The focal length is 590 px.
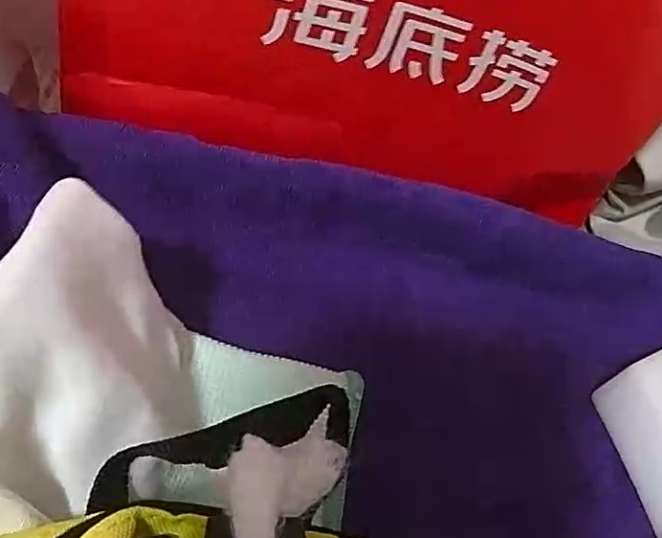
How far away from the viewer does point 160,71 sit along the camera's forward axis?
185 mm

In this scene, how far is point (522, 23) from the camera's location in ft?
0.572

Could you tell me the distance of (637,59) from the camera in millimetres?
185

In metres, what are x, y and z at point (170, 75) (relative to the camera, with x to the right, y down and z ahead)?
(-0.051, -0.067, 0.186)

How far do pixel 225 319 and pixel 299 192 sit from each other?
5.2 centimetres

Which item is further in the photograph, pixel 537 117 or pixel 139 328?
pixel 537 117

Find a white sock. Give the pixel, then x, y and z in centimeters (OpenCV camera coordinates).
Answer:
(11, 392), at (-6.5, 2.3, 10.5)

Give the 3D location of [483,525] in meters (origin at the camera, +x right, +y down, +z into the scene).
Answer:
(0.053, 0.082, 0.177)

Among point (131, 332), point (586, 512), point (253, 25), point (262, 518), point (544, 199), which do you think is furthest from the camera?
point (544, 199)

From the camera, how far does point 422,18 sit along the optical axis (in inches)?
6.83

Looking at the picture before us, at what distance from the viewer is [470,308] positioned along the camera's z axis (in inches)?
9.18

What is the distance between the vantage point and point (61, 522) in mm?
105

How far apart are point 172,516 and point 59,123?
136 millimetres

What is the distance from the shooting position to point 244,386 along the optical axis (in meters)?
0.170

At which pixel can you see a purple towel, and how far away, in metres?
[452,334], 0.222 metres

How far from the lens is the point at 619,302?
0.252 meters

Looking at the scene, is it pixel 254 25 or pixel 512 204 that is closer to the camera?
pixel 254 25

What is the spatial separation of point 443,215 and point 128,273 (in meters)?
0.126

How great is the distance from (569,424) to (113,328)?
178mm
